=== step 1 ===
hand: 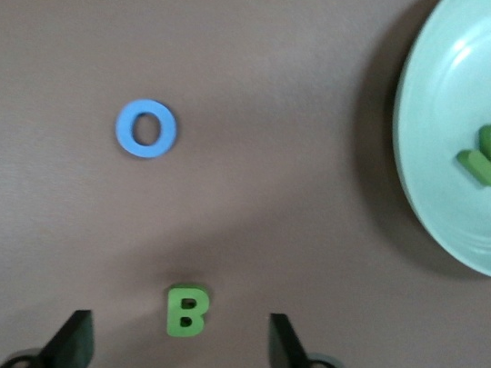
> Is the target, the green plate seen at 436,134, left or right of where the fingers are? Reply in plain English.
My answer: right.
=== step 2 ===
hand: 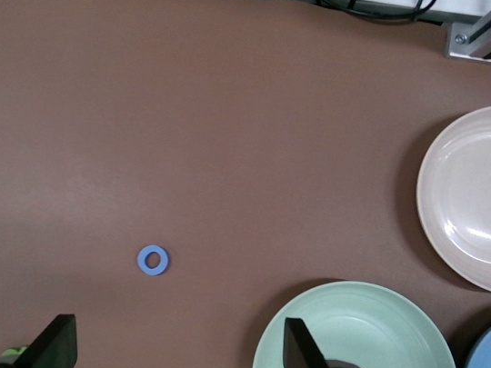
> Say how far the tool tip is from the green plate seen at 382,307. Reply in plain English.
Something like 11.0 inches.
